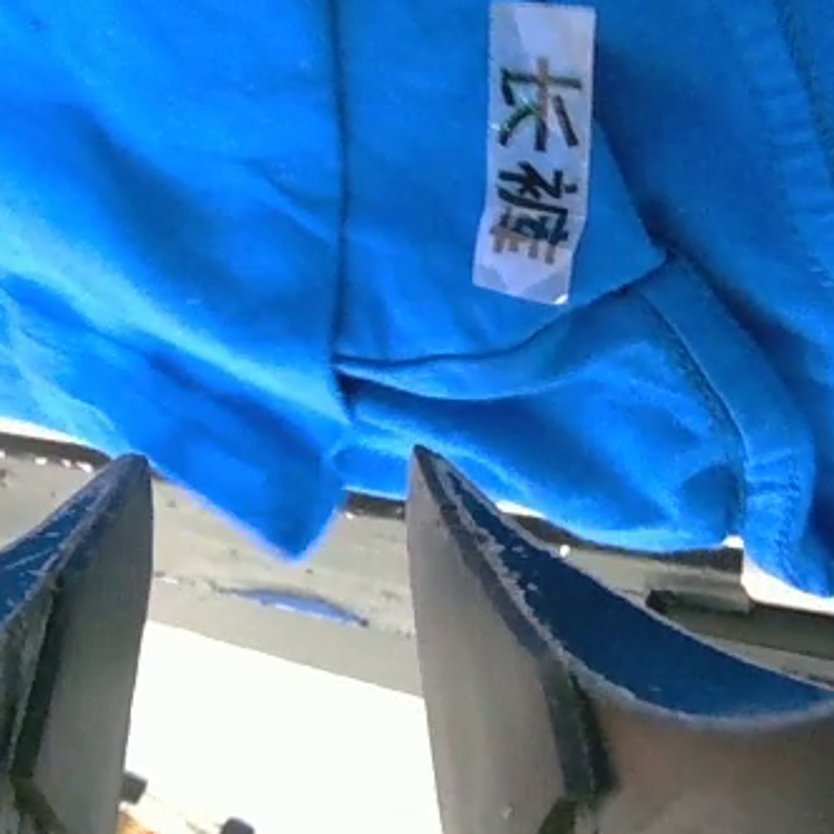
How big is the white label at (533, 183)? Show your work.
True span ≈ 3.9 cm
Edges: (526, 301), (546, 3)
Span in the image = √((546 - 526)² + (301 - 3)²) = 299 px
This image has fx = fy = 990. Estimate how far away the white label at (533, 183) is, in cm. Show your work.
Depth = focal length × true span / span in the image = 990 × 3.9 / 299 = 12.9 cm
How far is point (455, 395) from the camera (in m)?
0.155
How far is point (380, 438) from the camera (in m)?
0.181
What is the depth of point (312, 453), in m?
0.205
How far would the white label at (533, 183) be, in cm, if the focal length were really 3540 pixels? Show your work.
Depth = focal length × true span / span in the image = 3540 × 3.9 / 299 = 46.2 cm
